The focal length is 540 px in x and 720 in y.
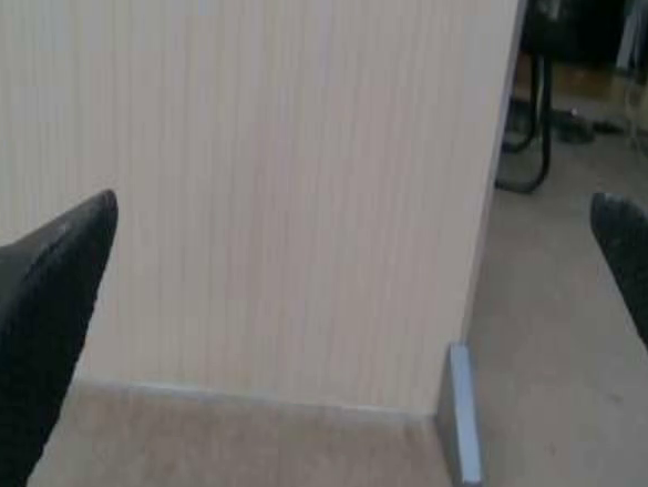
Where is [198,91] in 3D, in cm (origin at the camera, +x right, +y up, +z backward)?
(-15.9, 14.4, -68.2)

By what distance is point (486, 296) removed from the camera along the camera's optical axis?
4.036 ft

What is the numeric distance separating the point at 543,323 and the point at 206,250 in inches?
29.82

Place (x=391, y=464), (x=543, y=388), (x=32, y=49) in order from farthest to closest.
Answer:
(x=543, y=388)
(x=391, y=464)
(x=32, y=49)

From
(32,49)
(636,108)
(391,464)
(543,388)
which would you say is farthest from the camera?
(636,108)

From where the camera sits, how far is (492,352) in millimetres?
1061

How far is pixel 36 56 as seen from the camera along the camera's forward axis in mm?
658

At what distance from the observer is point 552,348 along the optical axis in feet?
3.608

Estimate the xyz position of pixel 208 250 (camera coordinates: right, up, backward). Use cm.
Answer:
(-16.2, -0.6, -76.3)

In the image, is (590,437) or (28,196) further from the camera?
(590,437)

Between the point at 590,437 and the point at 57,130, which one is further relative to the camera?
the point at 590,437

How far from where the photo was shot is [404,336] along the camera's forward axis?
0.827 m

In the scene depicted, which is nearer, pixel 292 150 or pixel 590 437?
pixel 292 150

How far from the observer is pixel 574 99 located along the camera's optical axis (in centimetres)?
329.8

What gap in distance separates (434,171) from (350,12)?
0.641 feet

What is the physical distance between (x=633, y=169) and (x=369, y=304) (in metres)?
1.923

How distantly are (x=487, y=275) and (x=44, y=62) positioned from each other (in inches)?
39.62

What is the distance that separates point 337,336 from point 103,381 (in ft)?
1.181

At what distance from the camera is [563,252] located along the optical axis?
4.883 feet

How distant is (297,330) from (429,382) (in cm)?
21.6

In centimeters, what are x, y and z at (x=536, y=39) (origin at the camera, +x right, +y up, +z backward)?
(73.9, 53.4, -190.4)

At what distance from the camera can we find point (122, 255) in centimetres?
76.5

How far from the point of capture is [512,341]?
110.0cm
